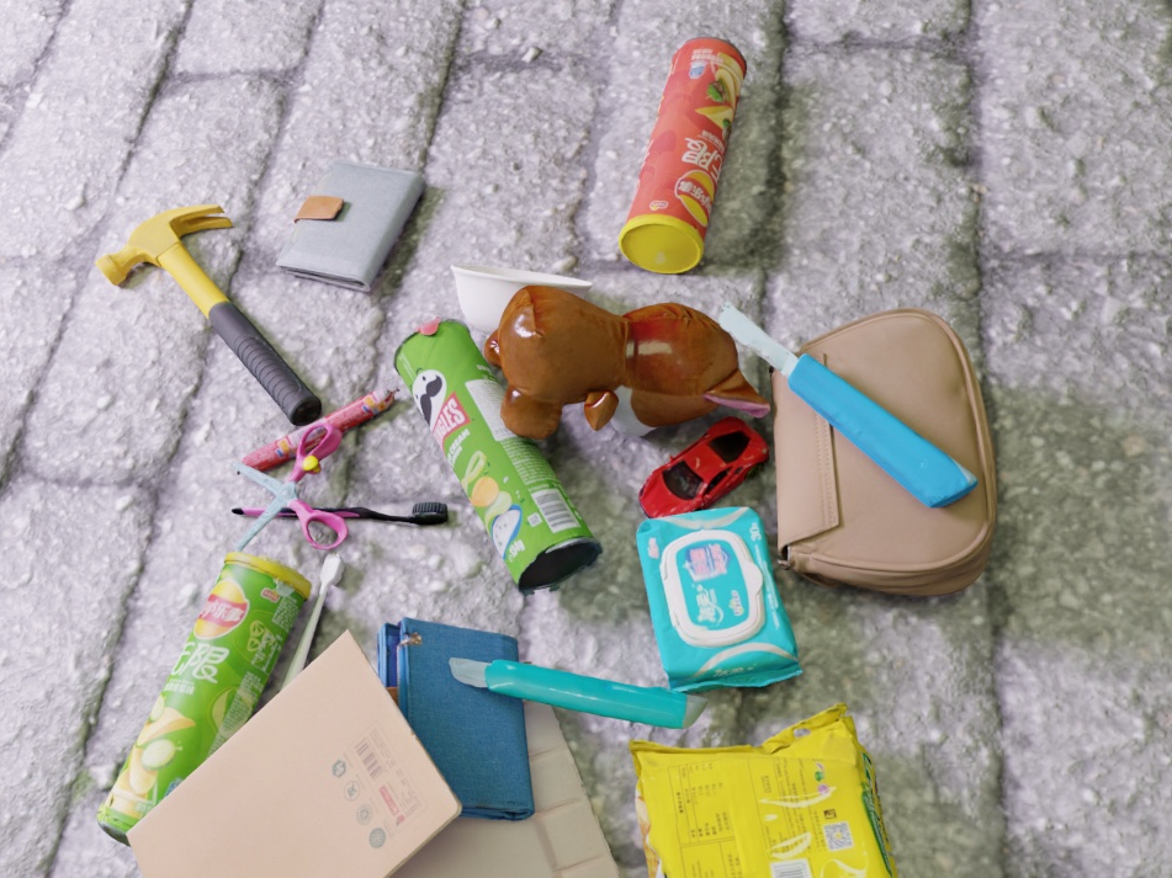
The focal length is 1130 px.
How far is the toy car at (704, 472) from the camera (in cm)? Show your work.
Opposite edges: (647, 516), (757, 431)
Physical size ≈ 10.6 cm
Size in pixels = √((757 − 647)² + (516 − 431)²) = 139 px
Distance from the camera = focal length × physical size ÷ size in pixels = 1130 × 10.6 ÷ 139 = 86.2 cm
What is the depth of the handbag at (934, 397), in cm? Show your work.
Opposite edges: (895, 309), (896, 595)
Physical size ≈ 20.4 cm
Size in pixels = √((896 − 895)² + (595 − 309)²) = 286 px
Distance from the camera = focal length × physical size ÷ size in pixels = 1130 × 20.4 ÷ 286 = 80.6 cm
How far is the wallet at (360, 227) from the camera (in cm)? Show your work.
Opposite edges: (381, 167), (319, 281)
Physical size ≈ 12.1 cm
Size in pixels = √((381 − 319)² + (281 − 167)²) = 130 px
Distance from the camera = focal length × physical size ÷ size in pixels = 1130 × 12.1 ÷ 130 = 105.2 cm
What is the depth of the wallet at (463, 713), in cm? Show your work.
Opposite edges: (466, 628), (466, 817)
Physical size ≈ 12.8 cm
Size in pixels = 817 − 628 = 189 px
Distance from the camera = focal length × physical size ÷ size in pixels = 1130 × 12.8 ÷ 189 = 76.5 cm
